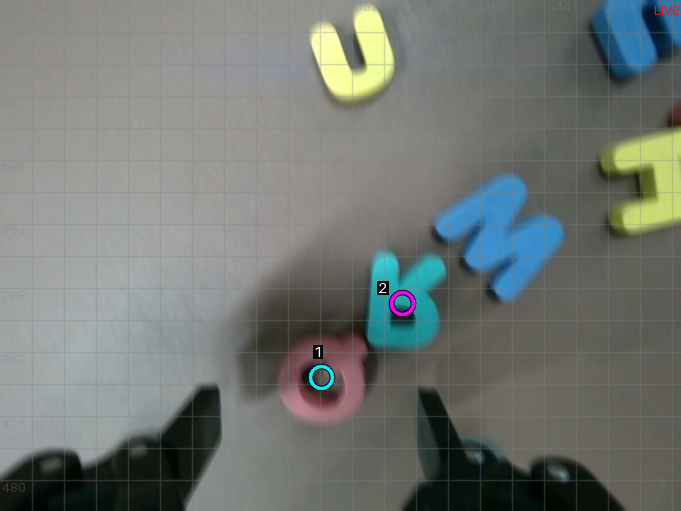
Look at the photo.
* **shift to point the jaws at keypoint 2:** right by 3 cm, then up by 5 cm
